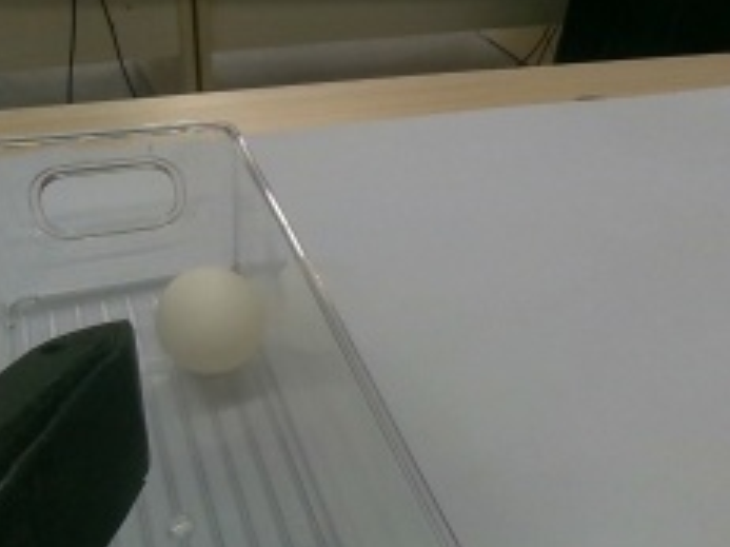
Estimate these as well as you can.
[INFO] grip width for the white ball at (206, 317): 3.7 cm.
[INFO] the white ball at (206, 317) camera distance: 24.0 cm.
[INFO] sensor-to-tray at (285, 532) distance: 22.2 cm.
